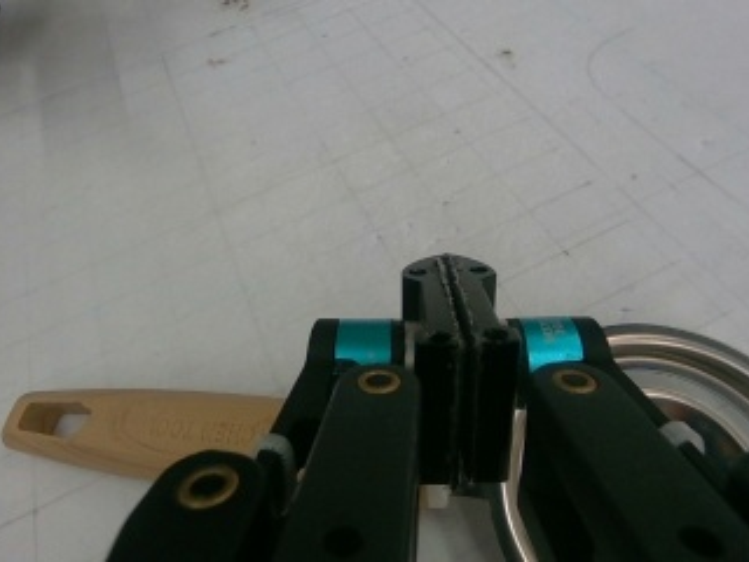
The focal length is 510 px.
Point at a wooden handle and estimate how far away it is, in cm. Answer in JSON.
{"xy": [143, 427], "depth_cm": 12.8}
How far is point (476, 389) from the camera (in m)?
0.08
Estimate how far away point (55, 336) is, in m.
0.17
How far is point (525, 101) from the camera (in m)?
0.20
